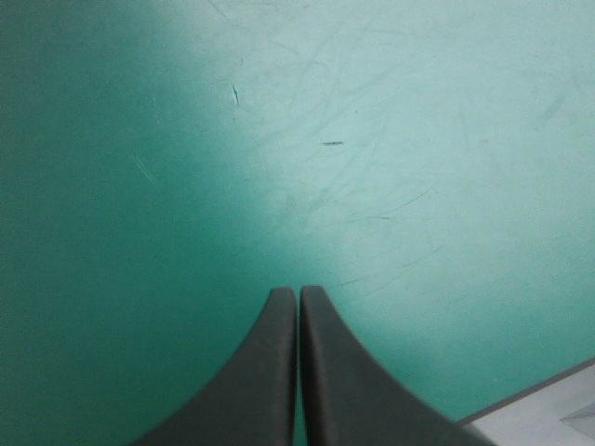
pixel (266, 388) observed depth (inches)	2.8
measured distance pixel (345, 272) to pixel (347, 423) (inches)	5.4
pixel (278, 344) depth (inches)	3.4
pixel (331, 232)-pixel (269, 419) closer to camera	pixel (269, 419)
pixel (206, 426) camera distance (inches)	2.4
pixel (347, 423) distance from viewpoint (inches)	2.5
